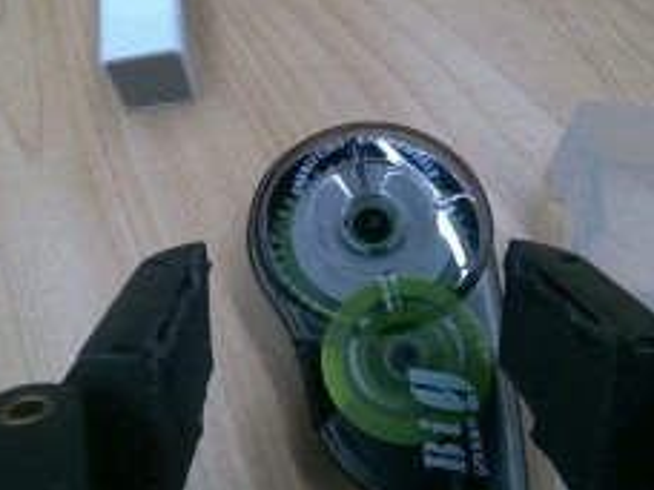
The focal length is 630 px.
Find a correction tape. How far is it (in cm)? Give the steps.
Position in the image: (371, 222)
Edge pixels: (304, 373), (495, 346)
Size in the image = sqrt((495 - 304)**2 + (373 - 346)**2) = 193 px
Physical size ~ 3.5 cm
Depth = focal length * physical size / size in the image = 630 * 3.5 / 193 = 11.4 cm
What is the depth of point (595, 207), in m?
0.13
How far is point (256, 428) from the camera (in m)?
0.12
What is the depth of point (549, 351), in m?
0.08
